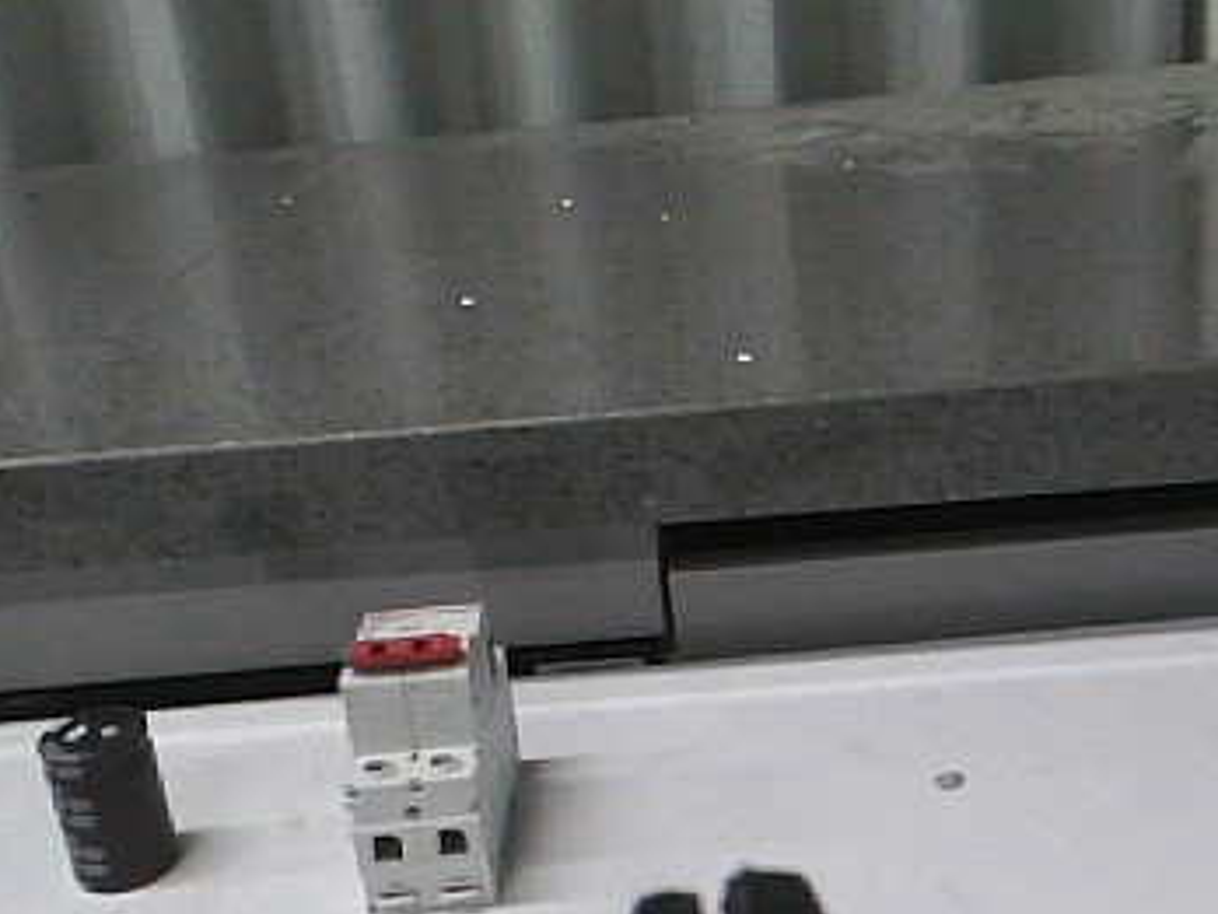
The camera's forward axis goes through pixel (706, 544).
Operator: Can you work out the 3D position of the black cylinder relative to the camera? Please use x right, y down, z forward and give the numbers in centimeters.
Robot: -17.0, 6.1, 48.4
Operator: The camera defines the axes x right, y down, z forward. What's the position of the red switch relative to it in centimeters?
Robot: -8.9, 2.9, 46.7
